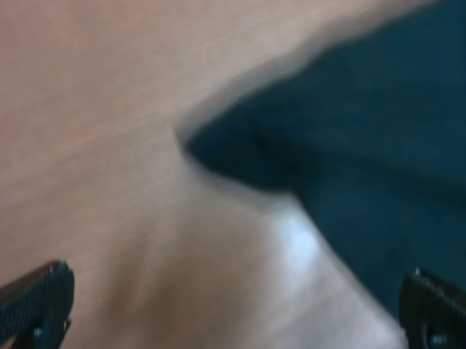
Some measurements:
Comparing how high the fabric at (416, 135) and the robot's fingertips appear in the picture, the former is higher.
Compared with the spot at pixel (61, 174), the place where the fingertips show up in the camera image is lower.
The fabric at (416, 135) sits 0.156 m from the gripper's fingertips.
